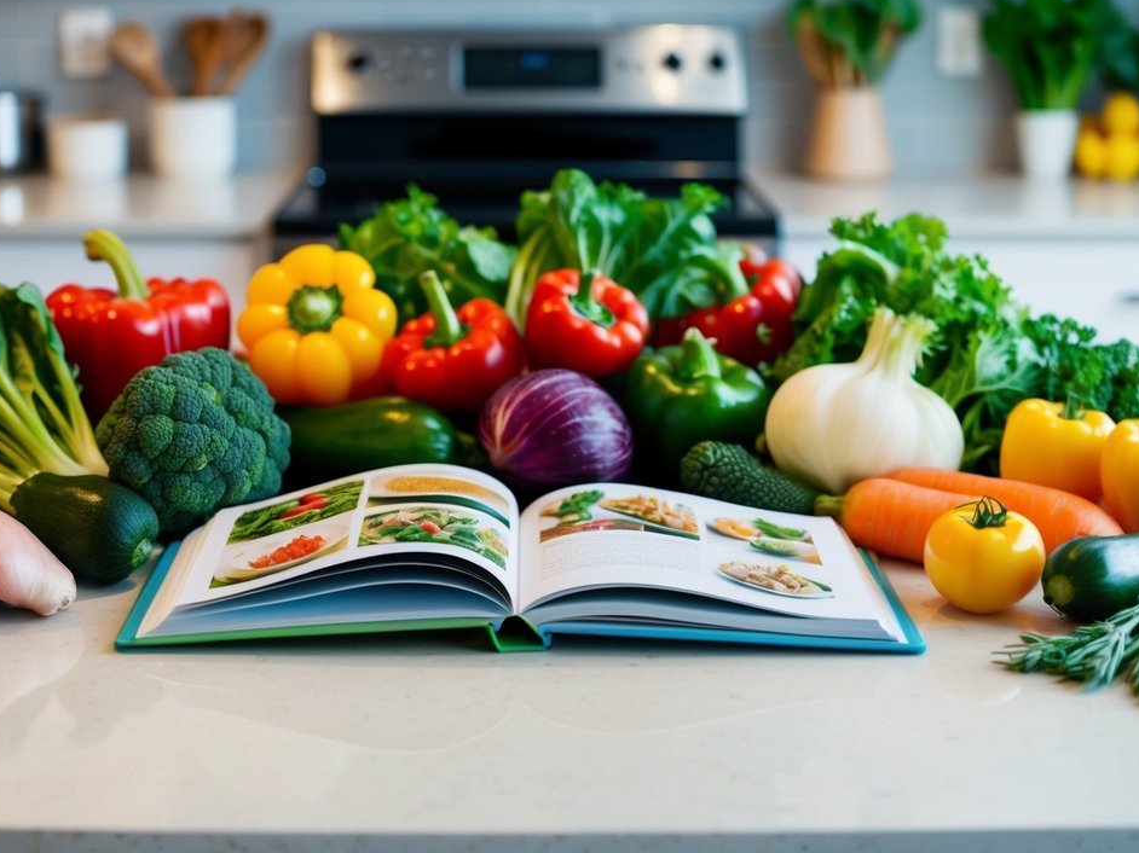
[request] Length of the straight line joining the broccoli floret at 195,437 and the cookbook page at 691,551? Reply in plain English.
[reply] About 0.30 meters, straight-line.
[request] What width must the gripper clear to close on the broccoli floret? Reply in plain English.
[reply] About 0.11 meters, judging by the image.
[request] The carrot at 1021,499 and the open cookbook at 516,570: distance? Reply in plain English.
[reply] roughly 0.31 meters
